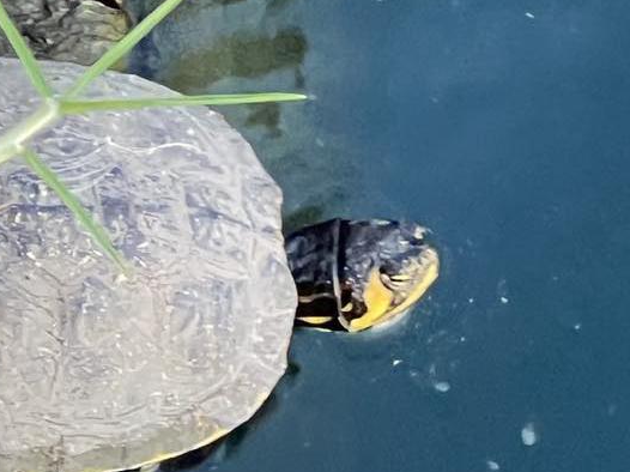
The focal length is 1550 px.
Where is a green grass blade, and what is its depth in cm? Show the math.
Position in the image: (174, 101)
Endpoints: (59, 106), (303, 96)
Size in pixels = sqrt((303 - 59)^2 + (106 - 96)^2) = 244 px
True size ≈ 8.6 cm
Depth = focal length * true size / size in pixels = 1550 * 8.6 / 244 = 54.6 cm
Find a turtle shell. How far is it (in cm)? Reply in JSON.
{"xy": [70, 307], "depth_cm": 78.0}
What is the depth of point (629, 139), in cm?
95.8
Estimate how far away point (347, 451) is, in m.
0.934
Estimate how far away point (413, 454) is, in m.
0.932
